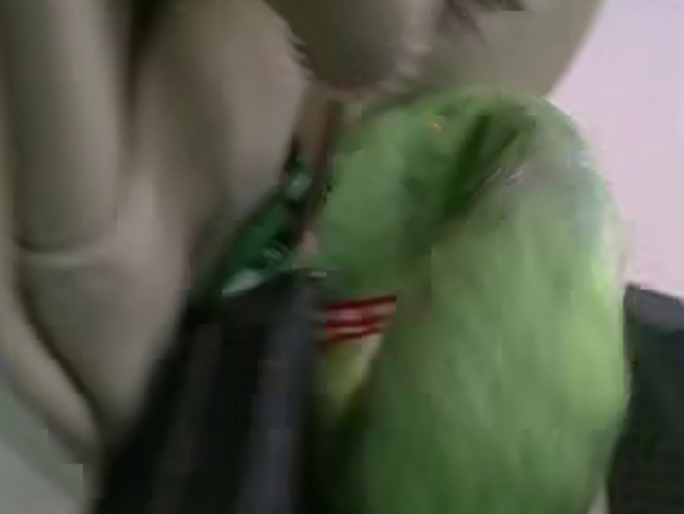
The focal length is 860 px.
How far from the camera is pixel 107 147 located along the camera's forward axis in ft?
0.20

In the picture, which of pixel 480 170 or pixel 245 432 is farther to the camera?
pixel 480 170

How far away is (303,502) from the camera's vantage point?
2.73 inches

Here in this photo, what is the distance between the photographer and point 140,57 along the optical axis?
6.6cm

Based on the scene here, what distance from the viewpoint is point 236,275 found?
9.4 cm

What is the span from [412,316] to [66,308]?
0.092ft

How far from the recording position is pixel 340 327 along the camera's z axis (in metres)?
0.09

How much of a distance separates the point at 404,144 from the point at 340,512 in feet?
0.13

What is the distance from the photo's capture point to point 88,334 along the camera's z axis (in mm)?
71

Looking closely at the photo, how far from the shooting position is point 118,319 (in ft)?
0.24

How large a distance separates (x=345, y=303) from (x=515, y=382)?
0.03 metres

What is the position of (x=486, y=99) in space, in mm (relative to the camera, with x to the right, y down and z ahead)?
(15, -17, 91)

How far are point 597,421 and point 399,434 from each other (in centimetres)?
1.5

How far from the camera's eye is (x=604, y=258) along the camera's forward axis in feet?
0.23

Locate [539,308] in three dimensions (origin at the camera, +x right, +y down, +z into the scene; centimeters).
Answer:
(1.5, 0.4, 6.6)

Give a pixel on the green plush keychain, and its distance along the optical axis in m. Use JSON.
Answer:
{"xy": [469, 386], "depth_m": 0.065}

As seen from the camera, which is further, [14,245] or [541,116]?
[541,116]
